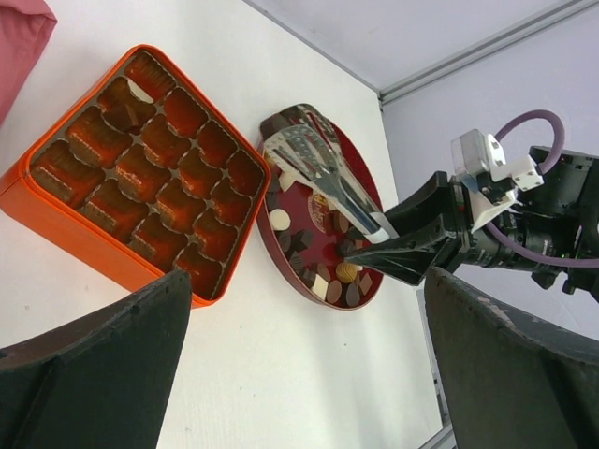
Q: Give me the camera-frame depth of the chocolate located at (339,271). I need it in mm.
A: 583 mm or so.
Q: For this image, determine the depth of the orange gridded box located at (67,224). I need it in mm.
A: It's 290 mm away.
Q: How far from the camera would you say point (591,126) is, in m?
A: Looks like 0.709 m.
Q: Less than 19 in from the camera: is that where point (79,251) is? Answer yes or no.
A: Yes
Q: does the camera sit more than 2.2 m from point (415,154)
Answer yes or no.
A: No
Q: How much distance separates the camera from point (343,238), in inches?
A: Its depth is about 24.7 in.
